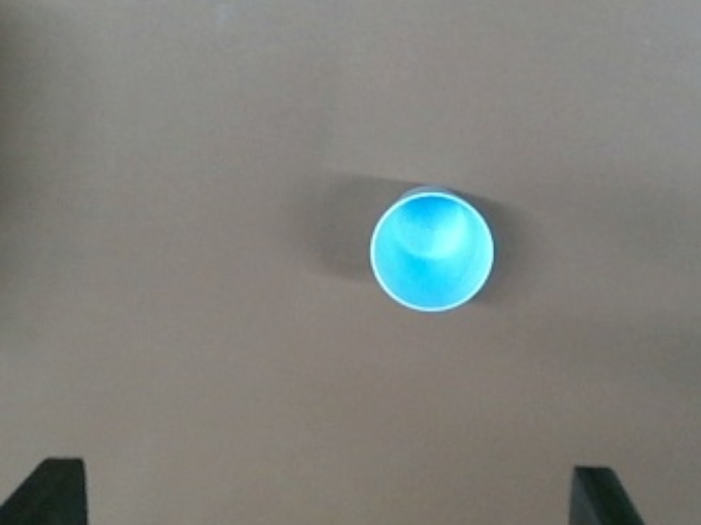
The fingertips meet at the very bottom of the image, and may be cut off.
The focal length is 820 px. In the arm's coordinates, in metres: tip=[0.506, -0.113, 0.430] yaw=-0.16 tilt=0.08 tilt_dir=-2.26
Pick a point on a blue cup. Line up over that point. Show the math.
Blue cup: pixel (433, 242)
Going straight down, the gripper lands at: (393, 188)
Offset right in the picture: about 0.028 m
Offset up in the picture: about -0.038 m
Picture right, in the arm's axes = (cos(yaw), sin(yaw)) = (cos(-0.16), sin(-0.16)) = (0.987, -0.159)
Picture up, in the arm's axes = (-sin(yaw), cos(yaw)) = (0.159, 0.987)
Move = offset right * picture right + offset up * picture up = 0.028 * (0.987, -0.159) + (-0.038) * (0.159, 0.987) = (0.022, -0.042) m
Goal = tip + move = (0.506, -0.113) + (0.022, -0.042) = (0.528, -0.155) m
Length of the move = sqrt(0.022^2 + (-0.042)^2) = 0.047 m
Lined up already (within 0.02 m)? 0.047 >= 0.02, so no
